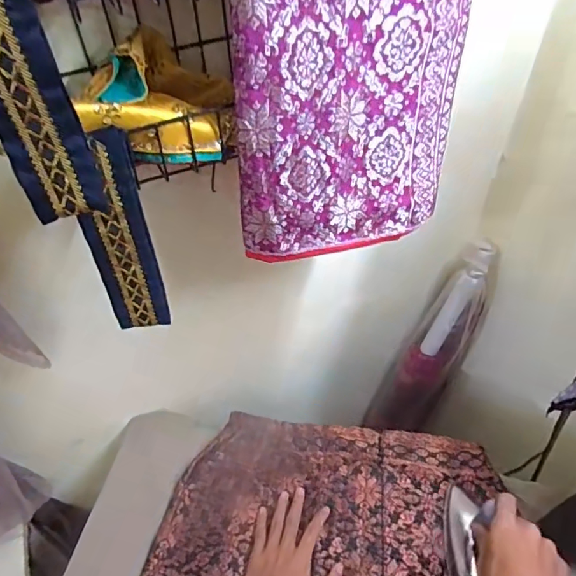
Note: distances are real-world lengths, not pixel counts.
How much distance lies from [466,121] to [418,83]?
37.0 cm

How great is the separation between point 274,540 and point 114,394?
1.051ft

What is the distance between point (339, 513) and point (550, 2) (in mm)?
699

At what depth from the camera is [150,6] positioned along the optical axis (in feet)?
1.32

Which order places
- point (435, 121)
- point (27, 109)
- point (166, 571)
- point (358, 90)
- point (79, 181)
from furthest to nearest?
point (166, 571) > point (435, 121) > point (358, 90) > point (79, 181) > point (27, 109)

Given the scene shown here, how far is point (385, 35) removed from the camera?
0.39 meters

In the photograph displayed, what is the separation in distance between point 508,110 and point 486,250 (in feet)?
0.71

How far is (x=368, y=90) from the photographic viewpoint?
409 millimetres

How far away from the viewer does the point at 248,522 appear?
1.972ft

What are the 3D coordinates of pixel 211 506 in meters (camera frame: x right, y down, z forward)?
(-0.107, 0.303, 0.618)

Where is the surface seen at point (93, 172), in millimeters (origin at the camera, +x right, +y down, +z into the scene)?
(-143, -84, 333)

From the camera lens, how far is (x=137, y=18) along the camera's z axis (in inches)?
15.77

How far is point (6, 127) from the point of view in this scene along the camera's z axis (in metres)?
0.29

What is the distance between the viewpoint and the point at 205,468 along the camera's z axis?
0.66 meters

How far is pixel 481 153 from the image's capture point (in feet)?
2.48

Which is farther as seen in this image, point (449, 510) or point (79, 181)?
point (449, 510)

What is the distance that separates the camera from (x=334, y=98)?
396 mm

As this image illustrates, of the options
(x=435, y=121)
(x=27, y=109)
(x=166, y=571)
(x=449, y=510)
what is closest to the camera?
(x=27, y=109)

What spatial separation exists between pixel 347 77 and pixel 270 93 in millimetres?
69

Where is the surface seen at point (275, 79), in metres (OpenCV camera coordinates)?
(-0.011, -0.160, 0.363)

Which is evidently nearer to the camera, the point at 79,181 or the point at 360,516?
the point at 79,181

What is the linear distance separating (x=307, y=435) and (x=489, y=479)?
0.819 feet
